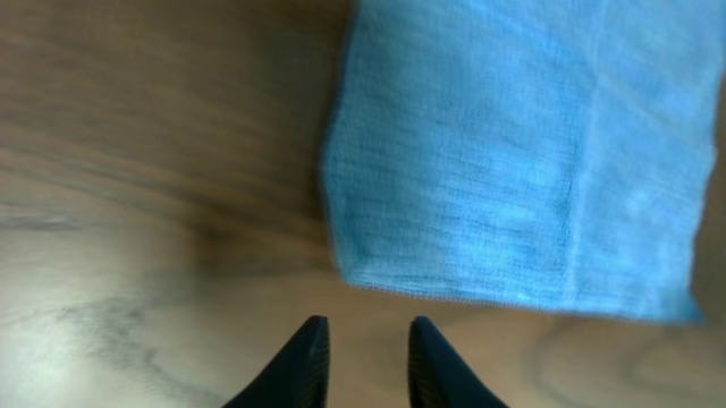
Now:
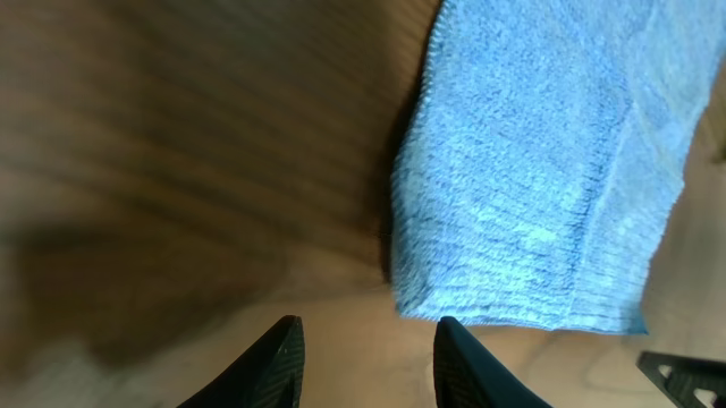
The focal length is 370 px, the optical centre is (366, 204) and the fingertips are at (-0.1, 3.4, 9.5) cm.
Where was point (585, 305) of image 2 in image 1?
[601, 285]
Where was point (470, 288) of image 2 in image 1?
[425, 260]
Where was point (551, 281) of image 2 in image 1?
[539, 258]
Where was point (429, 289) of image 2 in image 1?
[369, 257]
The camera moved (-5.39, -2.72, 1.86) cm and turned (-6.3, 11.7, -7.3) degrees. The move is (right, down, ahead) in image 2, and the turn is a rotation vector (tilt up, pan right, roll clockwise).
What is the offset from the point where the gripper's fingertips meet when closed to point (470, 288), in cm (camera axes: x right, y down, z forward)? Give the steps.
Match in image 1: (425, 260)
Lens distortion: small
With the camera's turn undone = (425, 260) rotated by (6.3, -11.7, 7.3) degrees = (344, 221)
Shift in x = 344 - 470 = -126 px
Pixels from centre = 344 - 366 = -22 px
Depth = (focal length * move right - pixels from centre * move ahead) / shift = (370 * (-5.39) - (-22) * 1.86) / (-126) = (-1994.3 - (-40.92)) / (-126) = -1953.38 / (-126) = 15.5 cm
Right of the camera = (x - centre x) * depth / focal length = (470 - 366) * 15.5 / 370 = 4.4 cm
Down from the camera = (y - centre y) * depth / focal length = (288 - 204) * 15.5 / 370 = 3.5 cm
Offset = (right, down, depth) - fingertips = (4.4, 3.5, 15.5) - (-0.1, 3.4, 9.5) = (4.5, 0.1, 6.0) cm
If I closed now, would that point be between the fingertips? no
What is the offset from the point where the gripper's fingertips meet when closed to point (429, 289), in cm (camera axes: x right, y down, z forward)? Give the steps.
Match in image 1: (369, 257)
Lens distortion: small
With the camera's turn undone = (369, 257) rotated by (6.3, -11.7, 7.3) degrees = (289, 212)
Shift in x = 289 - 429 = -140 px
Pixels from centre = 289 - 366 = -77 px
Depth = (focal length * move right - pixels from centre * move ahead) / shift = (370 * (-5.39) - (-77) * 1.86) / (-140) = (-1994.3 - (-143.22)) / (-140) = -1851.08 / (-140) = 13.2 cm
Right of the camera = (x - centre x) * depth / focal length = (429 - 366) * 13.2 / 370 = 2.2 cm
Down from the camera = (y - centre y) * depth / focal length = (289 - 204) * 13.2 / 370 = 3.0 cm
Offset = (right, down, depth) - fingertips = (2.2, 3.0, 13.2) - (-0.1, 3.4, 9.5) = (2.3, -0.4, 3.7) cm
If I closed now, would that point be between the fingertips? no
